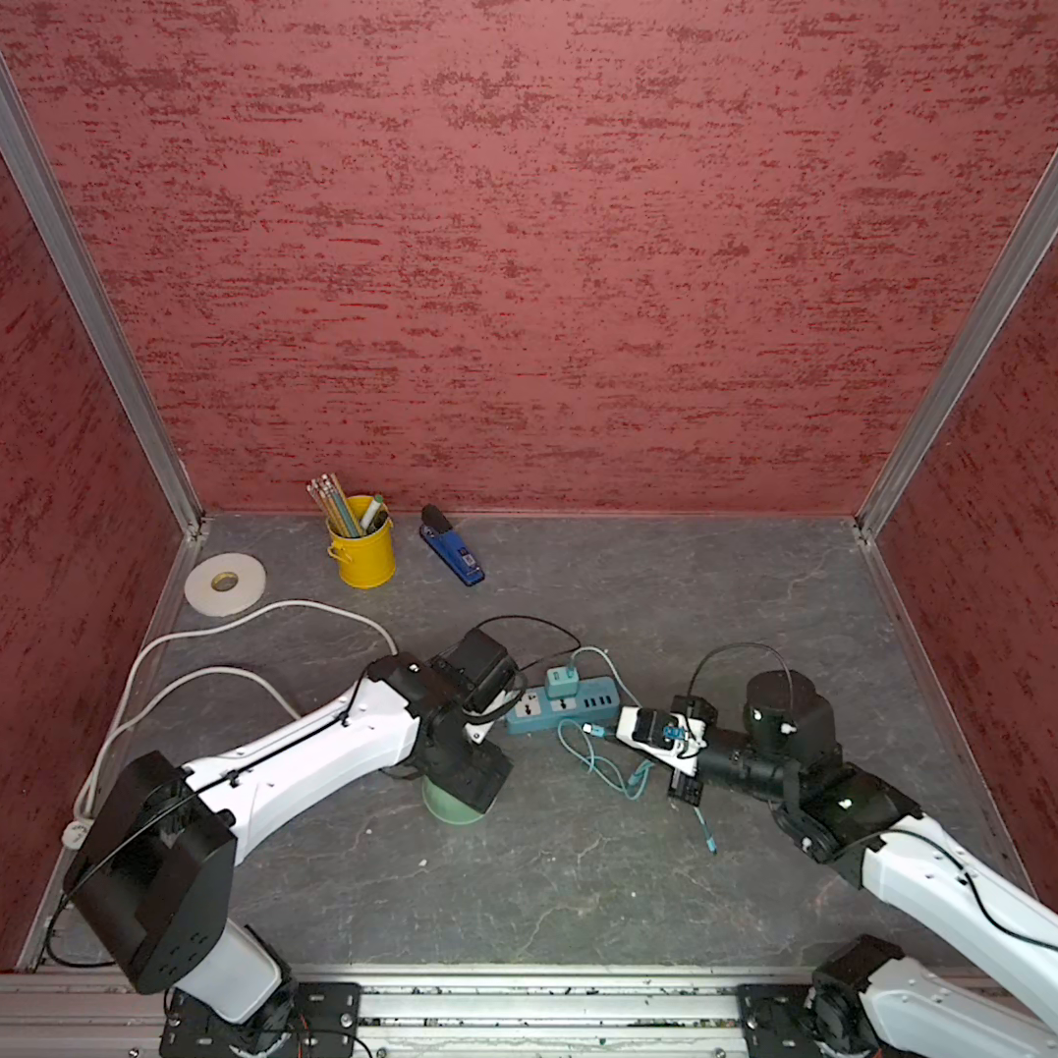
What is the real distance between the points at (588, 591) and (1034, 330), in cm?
67.1
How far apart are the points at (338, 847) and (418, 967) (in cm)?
17.0
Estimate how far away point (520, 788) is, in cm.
92.9
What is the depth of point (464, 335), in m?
0.986
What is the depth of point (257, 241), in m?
0.892
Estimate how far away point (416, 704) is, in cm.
58.5
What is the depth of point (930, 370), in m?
1.044
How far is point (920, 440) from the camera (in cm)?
111.8
